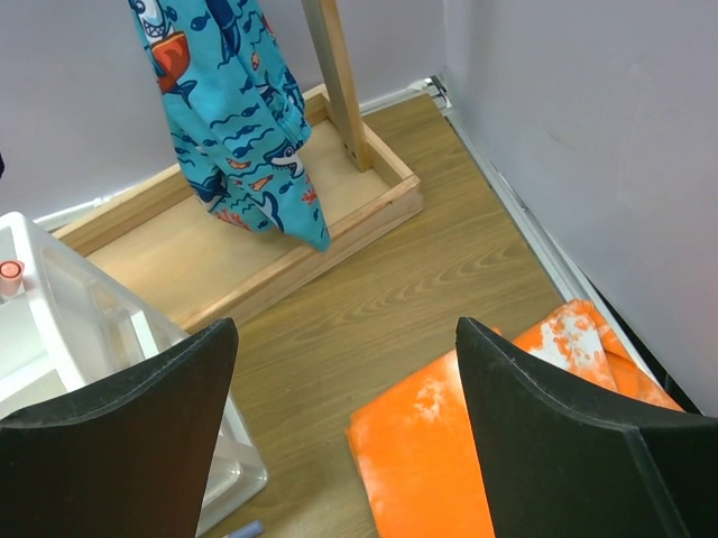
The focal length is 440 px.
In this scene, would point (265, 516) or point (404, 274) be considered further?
point (404, 274)

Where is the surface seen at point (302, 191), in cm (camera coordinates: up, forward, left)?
(7.7, 42.2, 5.7)

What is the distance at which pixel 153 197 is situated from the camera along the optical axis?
588 mm

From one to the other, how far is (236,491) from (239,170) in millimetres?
276

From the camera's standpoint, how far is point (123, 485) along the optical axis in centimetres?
8.0

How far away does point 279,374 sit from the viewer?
1.560 feet

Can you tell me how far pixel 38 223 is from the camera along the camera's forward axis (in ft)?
2.17

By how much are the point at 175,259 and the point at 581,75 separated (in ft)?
1.66

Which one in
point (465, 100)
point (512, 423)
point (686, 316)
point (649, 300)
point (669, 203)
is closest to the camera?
point (512, 423)

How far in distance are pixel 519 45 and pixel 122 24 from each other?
1.447ft

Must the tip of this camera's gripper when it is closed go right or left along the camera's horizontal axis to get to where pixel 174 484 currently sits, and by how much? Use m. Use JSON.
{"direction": "left", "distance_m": 0.037}

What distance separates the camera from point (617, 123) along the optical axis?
389mm

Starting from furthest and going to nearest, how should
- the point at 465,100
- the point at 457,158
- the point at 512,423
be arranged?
1. the point at 465,100
2. the point at 457,158
3. the point at 512,423

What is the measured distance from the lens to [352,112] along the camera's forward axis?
19.90 inches

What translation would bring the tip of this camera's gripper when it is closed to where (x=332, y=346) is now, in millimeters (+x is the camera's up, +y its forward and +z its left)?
(-63, 333, 26)

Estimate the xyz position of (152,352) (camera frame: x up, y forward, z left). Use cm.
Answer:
(-6.4, 34.5, 16.6)

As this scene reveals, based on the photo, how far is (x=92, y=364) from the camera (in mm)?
250

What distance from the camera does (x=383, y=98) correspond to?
677 mm

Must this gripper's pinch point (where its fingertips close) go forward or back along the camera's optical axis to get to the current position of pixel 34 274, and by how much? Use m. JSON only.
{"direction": "forward", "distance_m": 0.100}

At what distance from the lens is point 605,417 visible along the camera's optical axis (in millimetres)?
67

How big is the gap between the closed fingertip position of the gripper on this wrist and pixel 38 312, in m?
0.19

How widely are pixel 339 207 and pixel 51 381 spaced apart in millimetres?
382

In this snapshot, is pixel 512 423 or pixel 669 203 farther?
pixel 669 203

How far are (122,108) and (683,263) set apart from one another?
654 mm

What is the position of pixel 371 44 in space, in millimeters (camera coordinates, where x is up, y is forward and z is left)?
(317, 611, -14)

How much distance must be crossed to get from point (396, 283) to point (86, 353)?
326 millimetres

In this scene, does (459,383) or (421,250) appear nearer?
(459,383)
